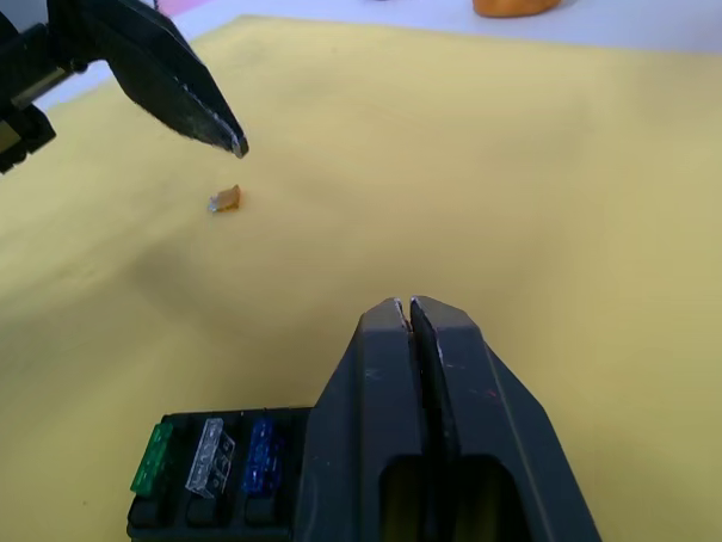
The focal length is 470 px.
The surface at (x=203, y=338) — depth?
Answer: About 19.6 centimetres.
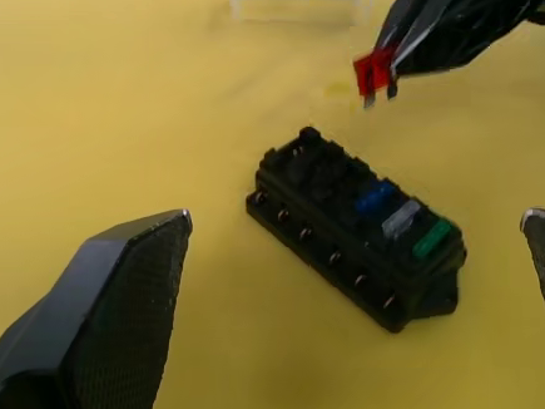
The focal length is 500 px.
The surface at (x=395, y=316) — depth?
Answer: About 18.6 centimetres.
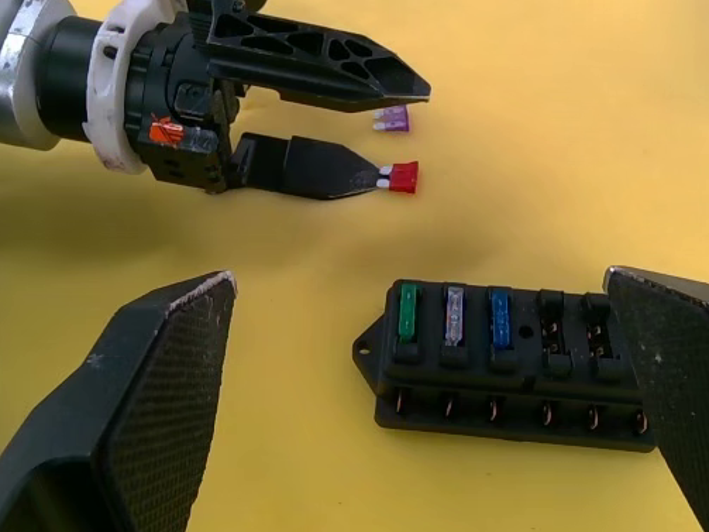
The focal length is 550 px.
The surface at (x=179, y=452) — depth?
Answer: About 7.8 centimetres.
